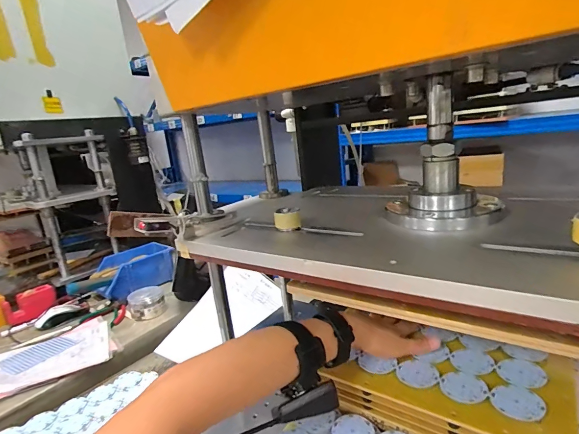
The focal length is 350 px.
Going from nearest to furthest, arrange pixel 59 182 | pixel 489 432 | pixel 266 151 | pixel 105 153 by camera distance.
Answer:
pixel 489 432 < pixel 266 151 < pixel 105 153 < pixel 59 182

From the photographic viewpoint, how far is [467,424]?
0.355 m

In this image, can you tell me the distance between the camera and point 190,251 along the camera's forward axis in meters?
0.467

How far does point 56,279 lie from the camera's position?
1.167 m

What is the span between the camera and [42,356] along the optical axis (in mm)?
839

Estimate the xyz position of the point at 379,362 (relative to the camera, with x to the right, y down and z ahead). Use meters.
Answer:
(0.113, 0.184, 0.442)

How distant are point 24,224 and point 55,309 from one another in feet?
1.914

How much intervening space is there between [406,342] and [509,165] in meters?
1.630

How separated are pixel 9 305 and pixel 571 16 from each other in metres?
1.354

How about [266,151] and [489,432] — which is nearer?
[489,432]

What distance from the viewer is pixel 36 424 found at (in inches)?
23.76

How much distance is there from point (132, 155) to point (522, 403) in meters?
1.339

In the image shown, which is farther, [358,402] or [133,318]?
[133,318]

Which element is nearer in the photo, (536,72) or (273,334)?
(273,334)

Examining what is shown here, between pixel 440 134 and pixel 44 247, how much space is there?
143.6 cm

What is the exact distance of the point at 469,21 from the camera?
0.235 metres

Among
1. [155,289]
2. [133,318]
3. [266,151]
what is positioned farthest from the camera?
[155,289]

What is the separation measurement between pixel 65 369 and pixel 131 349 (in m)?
0.146

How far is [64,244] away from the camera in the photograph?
4.512ft

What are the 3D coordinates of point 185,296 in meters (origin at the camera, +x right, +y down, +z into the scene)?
(-0.308, 0.235, 1.043)

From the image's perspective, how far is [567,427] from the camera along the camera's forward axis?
329 millimetres

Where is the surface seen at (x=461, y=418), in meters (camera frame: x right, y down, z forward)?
(0.177, 0.207, 0.360)

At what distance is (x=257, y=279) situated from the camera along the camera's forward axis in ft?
2.936
